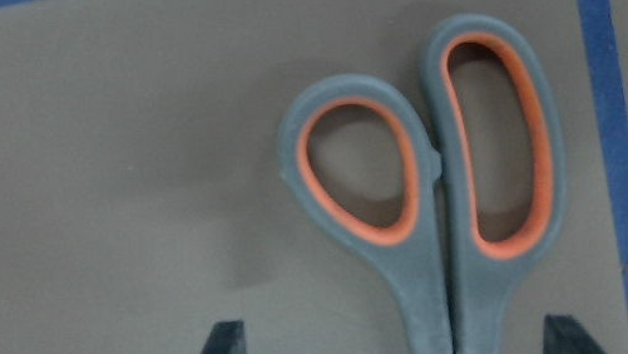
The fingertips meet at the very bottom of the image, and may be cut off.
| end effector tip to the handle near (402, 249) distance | 1 in |
